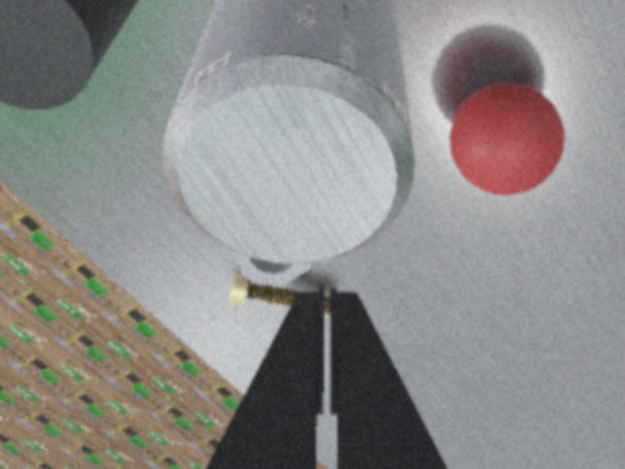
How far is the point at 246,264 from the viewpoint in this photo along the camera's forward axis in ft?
1.06

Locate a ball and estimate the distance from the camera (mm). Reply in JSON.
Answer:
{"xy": [506, 139], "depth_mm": 248}

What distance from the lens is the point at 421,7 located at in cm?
25.8

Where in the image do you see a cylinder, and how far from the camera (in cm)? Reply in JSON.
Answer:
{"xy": [47, 3], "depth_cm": 18.6}

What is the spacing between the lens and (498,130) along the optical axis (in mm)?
248

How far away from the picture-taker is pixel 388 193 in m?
0.15

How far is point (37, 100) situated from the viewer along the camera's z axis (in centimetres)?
20.5

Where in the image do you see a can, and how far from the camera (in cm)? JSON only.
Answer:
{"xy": [297, 90], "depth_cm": 13.3}

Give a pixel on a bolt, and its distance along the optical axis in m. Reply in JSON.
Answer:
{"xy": [264, 293], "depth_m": 0.343}

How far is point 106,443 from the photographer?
1.96 metres
